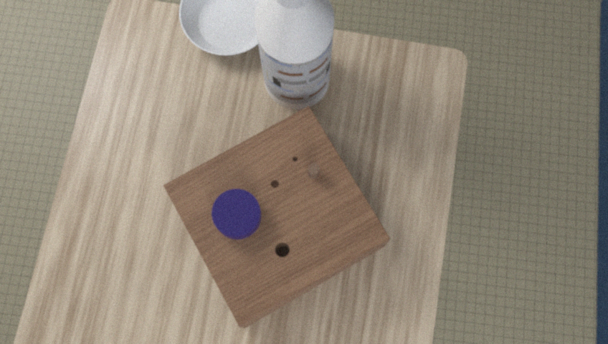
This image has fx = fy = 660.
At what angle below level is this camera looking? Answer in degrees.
75
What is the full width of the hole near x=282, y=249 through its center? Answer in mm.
12
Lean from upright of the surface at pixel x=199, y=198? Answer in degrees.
90
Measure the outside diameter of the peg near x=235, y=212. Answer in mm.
40
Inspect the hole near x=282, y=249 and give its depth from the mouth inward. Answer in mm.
22
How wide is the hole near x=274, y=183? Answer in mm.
7
